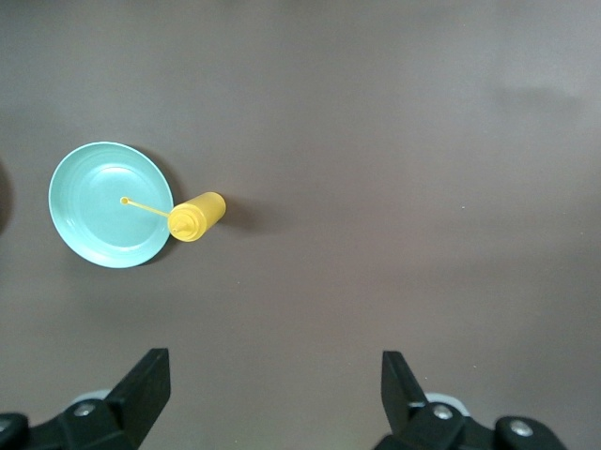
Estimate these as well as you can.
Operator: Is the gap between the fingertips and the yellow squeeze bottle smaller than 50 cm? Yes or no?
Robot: Yes.
